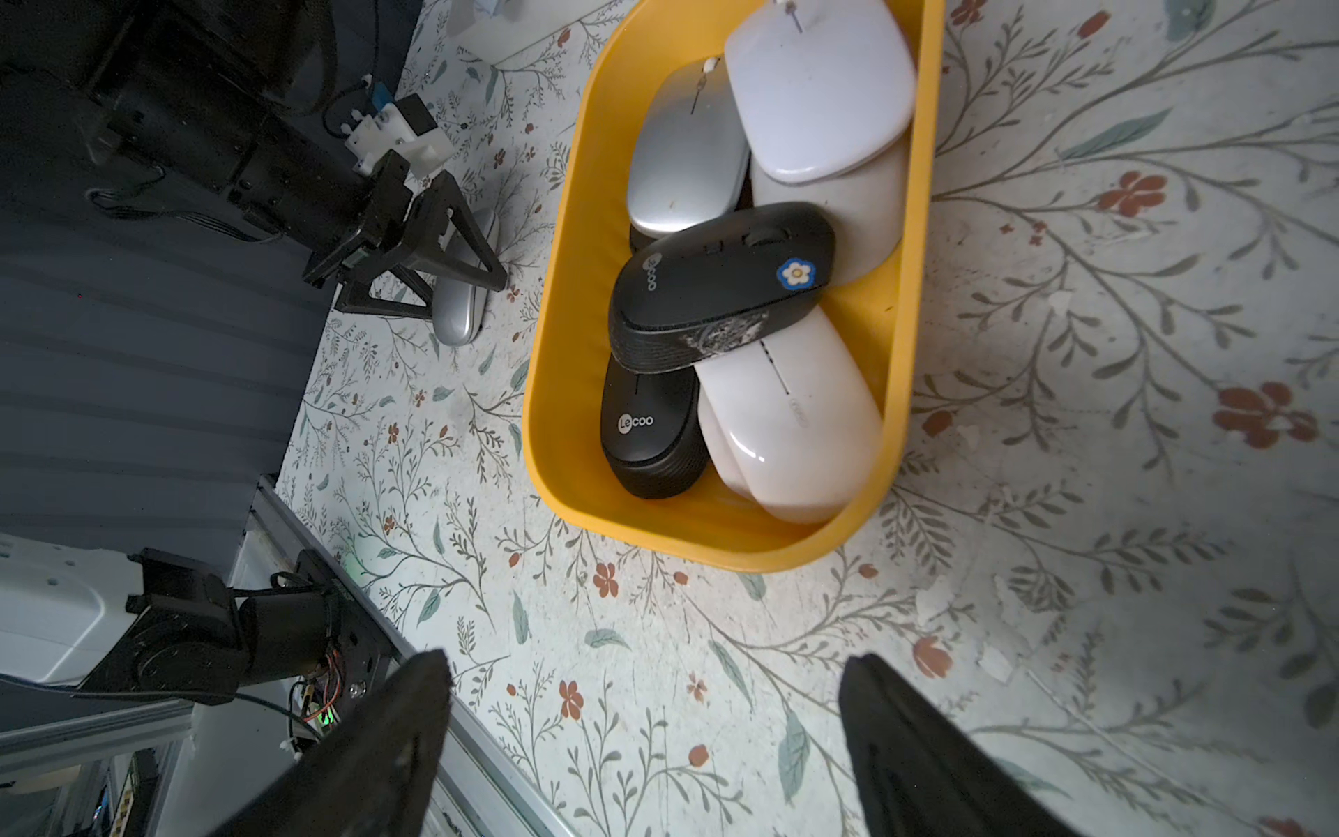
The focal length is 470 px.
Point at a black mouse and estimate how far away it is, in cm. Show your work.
Position in the image: (727, 280)
Edges: (609, 327), (834, 240)
Apparent size = √((834 − 609)² + (327 − 240)²) = 241 px
True size ≈ 9.0 cm
Distance from the camera = focal length × true size / apparent size = 470 × 9.0 / 241 = 17.6 cm
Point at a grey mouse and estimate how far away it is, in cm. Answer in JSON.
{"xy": [690, 155], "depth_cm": 21.7}
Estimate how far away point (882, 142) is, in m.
0.16
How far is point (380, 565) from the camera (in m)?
0.40
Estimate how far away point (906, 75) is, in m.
0.16
